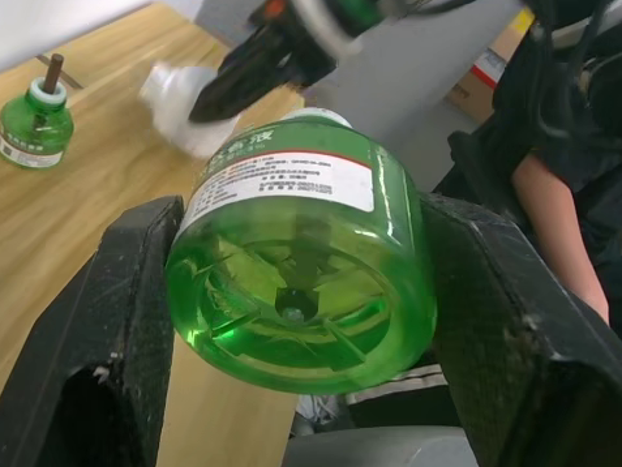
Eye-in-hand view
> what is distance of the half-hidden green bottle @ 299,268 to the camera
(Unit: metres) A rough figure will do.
0.08 m
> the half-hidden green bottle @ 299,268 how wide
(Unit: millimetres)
42 mm
